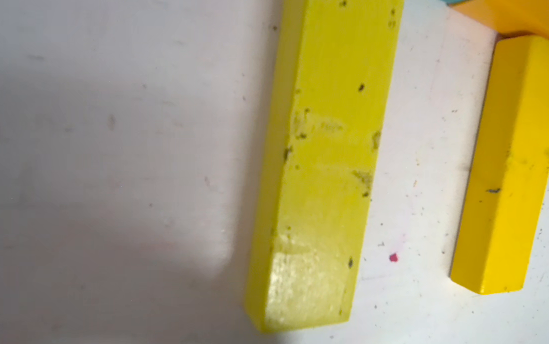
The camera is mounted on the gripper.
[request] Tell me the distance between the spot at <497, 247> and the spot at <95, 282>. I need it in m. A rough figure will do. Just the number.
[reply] 0.13
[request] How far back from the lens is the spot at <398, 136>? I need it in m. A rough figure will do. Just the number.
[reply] 0.11
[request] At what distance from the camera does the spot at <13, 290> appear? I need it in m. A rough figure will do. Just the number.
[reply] 0.07
